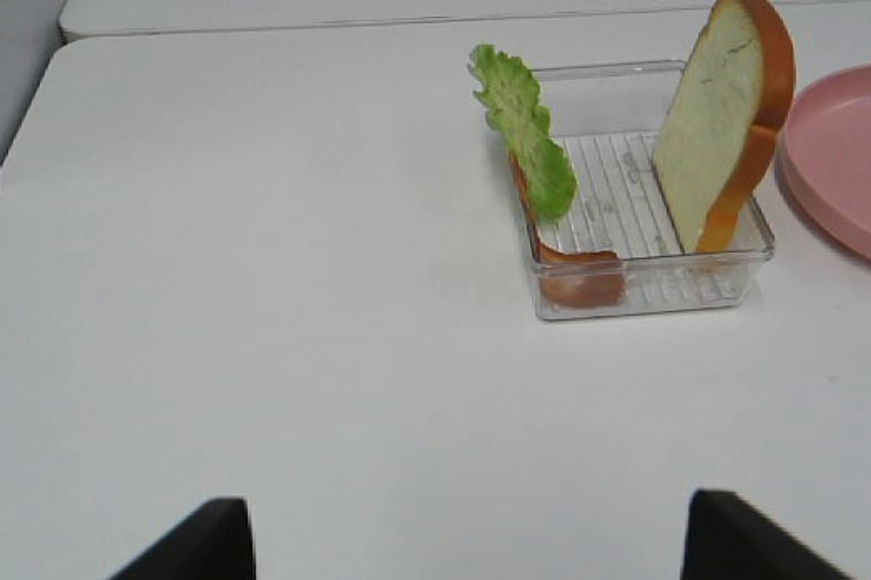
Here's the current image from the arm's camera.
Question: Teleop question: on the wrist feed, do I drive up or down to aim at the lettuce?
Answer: Up.

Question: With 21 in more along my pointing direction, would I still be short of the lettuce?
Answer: No.

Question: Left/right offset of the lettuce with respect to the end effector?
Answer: Right by 1.5 in.

